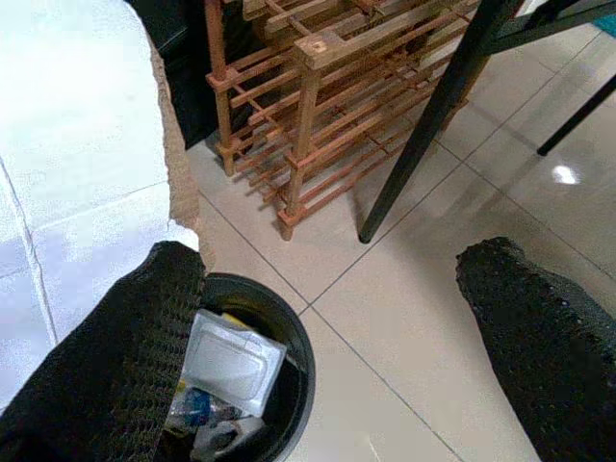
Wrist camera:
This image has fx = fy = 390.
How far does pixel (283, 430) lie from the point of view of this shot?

50.0 cm

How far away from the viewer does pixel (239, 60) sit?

61.6 cm

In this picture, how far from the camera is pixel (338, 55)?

40.6 cm

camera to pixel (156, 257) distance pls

8.5 cm

